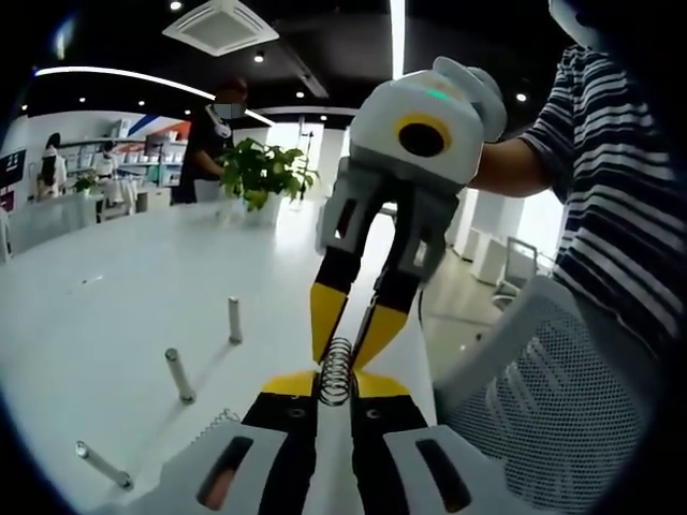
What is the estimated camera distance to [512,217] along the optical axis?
366.6cm

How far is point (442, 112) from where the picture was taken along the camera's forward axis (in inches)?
3.05

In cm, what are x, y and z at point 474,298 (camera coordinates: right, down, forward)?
(187.5, 45.4, 274.5)

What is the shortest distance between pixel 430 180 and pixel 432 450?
0.439ft

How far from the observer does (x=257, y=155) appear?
28.12 inches

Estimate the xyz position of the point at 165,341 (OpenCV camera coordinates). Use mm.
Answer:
(-199, 87, 193)

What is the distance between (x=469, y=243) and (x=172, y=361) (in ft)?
16.688

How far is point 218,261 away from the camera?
430 mm

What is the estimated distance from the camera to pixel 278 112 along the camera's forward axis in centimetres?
455.6

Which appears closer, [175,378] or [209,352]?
[175,378]

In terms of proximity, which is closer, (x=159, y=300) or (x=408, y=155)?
(x=408, y=155)

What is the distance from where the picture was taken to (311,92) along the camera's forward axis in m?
3.916

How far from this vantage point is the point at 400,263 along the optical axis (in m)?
0.132

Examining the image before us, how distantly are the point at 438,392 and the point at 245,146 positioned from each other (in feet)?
3.029

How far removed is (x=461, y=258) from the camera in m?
4.524

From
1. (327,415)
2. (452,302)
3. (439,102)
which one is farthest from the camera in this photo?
(452,302)

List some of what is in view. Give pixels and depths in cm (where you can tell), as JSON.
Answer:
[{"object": "potted plant", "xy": [264, 172], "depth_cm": 72.9}, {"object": "ceiling air vent", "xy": [220, 25]}]

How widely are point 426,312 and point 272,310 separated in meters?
2.190
